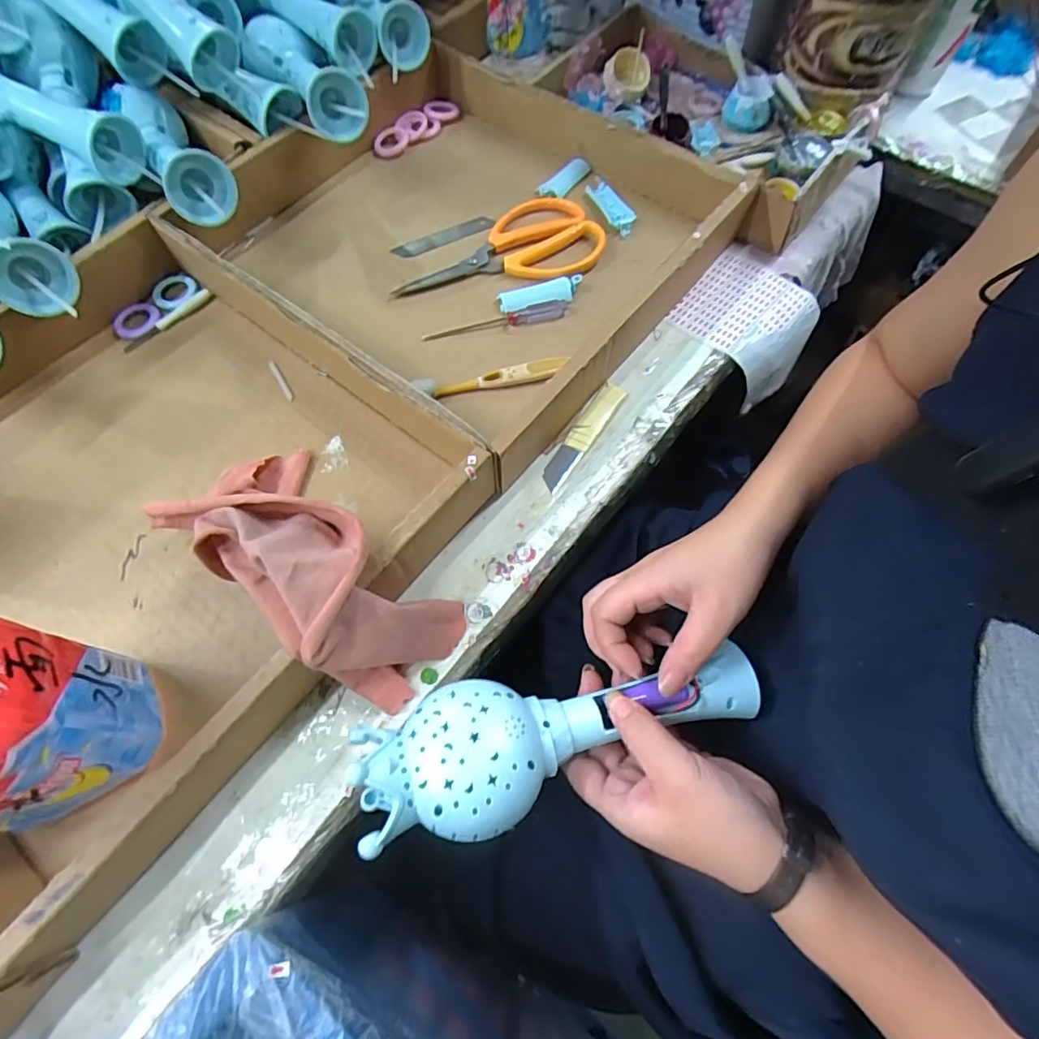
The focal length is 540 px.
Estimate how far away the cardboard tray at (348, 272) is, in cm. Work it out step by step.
Edges: (251, 149), (589, 399)
True span parallel to the image plane ≈ 36.7 cm
Span in the image = √((589 - 251)² + (399 - 149)²) = 420 px
Distance = focal length × true span / span in the image = 540 × 36.7 / 420 = 47.2 cm
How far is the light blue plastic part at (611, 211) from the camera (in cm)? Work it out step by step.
Edges: (585, 184), (631, 232)
True span parallel to the image plane ≈ 6.2 cm
Span in the image = √((631 - 585)² + (232 - 184)²) = 66 px
Distance = focal length × true span / span in the image = 540 × 6.2 / 66 = 50.7 cm
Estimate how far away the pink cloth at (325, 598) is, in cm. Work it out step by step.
Edges: (167, 501), (398, 711)
True span parallel to the image plane ≈ 19.2 cm
Span in the image = √((398 - 167)² + (711 - 501)²) = 312 px
Distance = focal length × true span / span in the image = 540 × 19.2 / 312 = 33.2 cm
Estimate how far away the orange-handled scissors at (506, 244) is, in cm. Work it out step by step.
Edges: (391, 291), (601, 256)
True span parallel to the image plane ≈ 19.2 cm
Span in the image = √((601 - 391)² + (291 - 256)²) = 213 px
Distance = focal length × true span / span in the image = 540 × 19.2 / 213 = 48.7 cm
